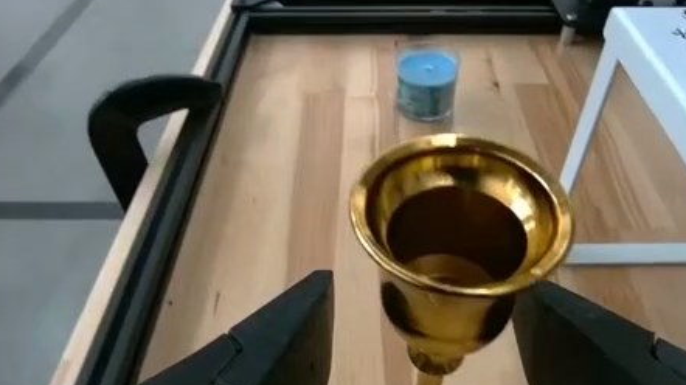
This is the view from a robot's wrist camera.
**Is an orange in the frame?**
No

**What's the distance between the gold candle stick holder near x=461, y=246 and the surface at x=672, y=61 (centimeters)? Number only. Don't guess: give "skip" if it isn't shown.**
13.3

